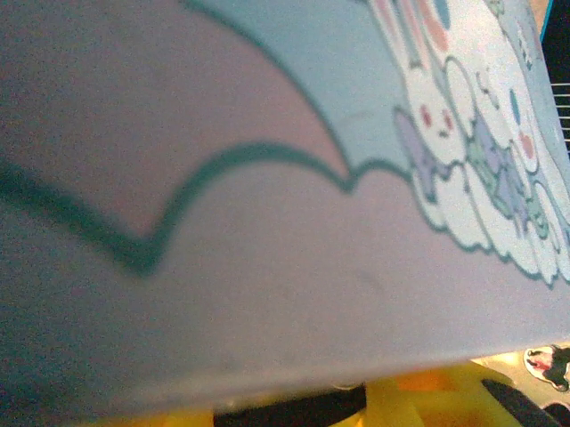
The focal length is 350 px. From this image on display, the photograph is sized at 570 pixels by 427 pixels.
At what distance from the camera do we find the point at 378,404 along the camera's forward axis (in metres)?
0.058

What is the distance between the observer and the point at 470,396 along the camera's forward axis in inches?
2.24
